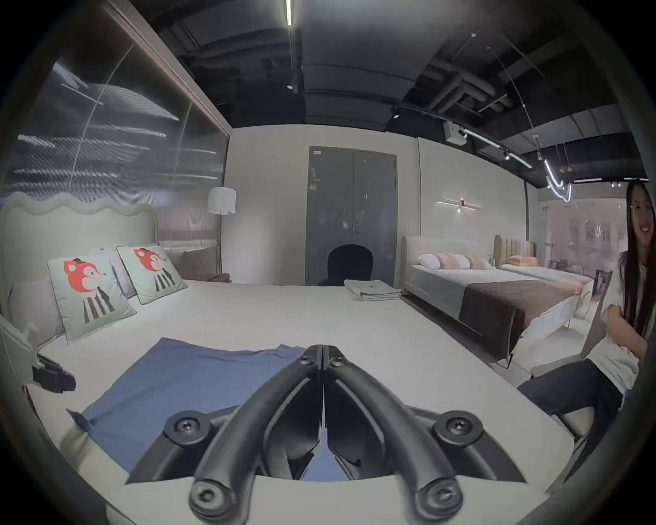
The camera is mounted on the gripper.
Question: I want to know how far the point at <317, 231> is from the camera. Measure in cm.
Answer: It's about 290.9 cm away.

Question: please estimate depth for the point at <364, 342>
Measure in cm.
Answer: 62.5 cm.

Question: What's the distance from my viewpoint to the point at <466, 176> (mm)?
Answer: Approximately 2939 mm.

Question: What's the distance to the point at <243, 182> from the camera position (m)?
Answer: Its depth is about 2.714 m.

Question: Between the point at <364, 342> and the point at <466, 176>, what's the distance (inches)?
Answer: approx 157.2 in

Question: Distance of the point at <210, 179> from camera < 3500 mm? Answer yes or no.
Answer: yes

